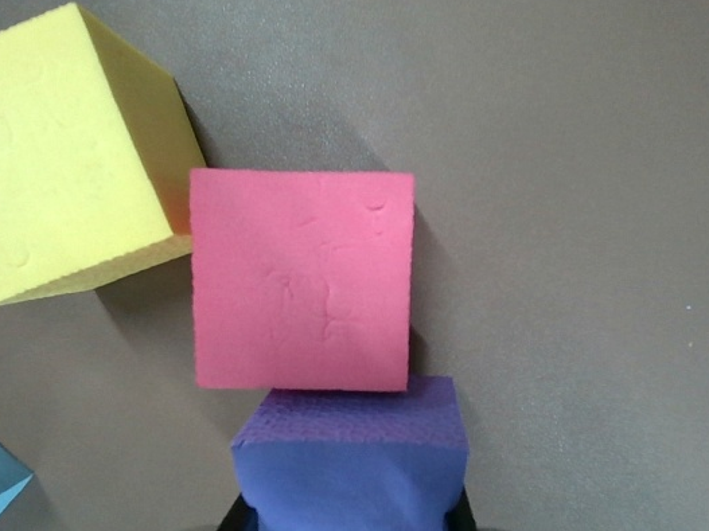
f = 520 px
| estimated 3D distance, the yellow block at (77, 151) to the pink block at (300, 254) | 64 mm |
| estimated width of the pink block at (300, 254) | 58 mm |
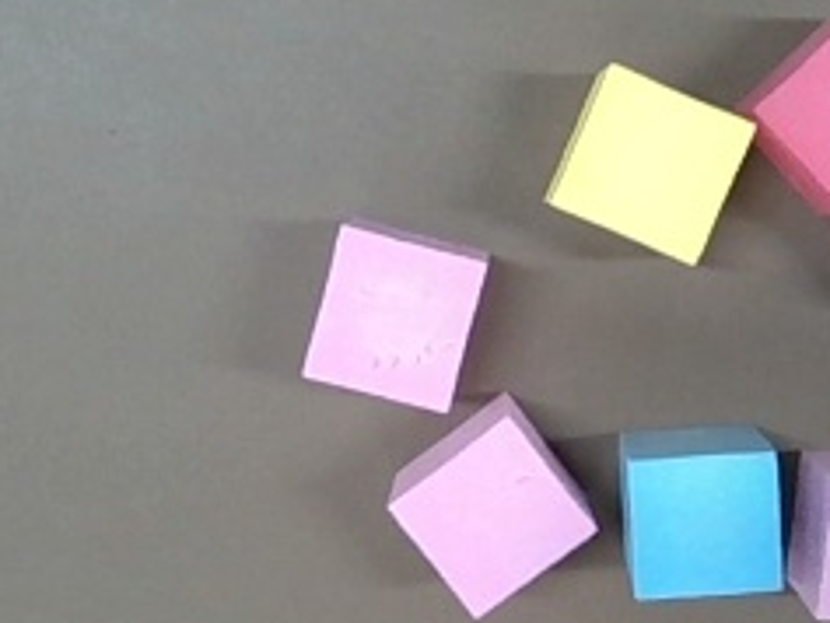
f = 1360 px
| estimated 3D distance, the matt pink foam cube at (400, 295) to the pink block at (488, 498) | 89 mm |
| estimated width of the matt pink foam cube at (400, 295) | 58 mm |
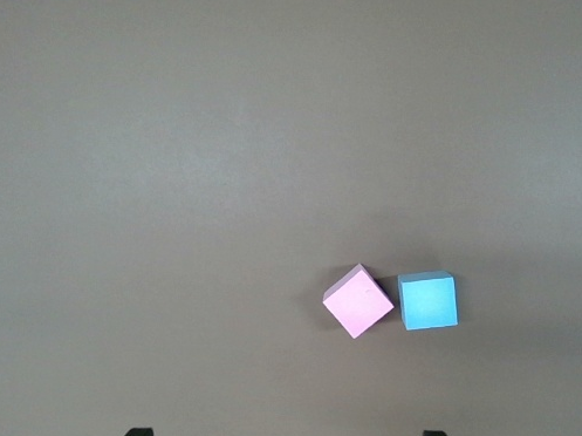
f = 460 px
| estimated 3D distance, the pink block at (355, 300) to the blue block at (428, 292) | 87 mm |
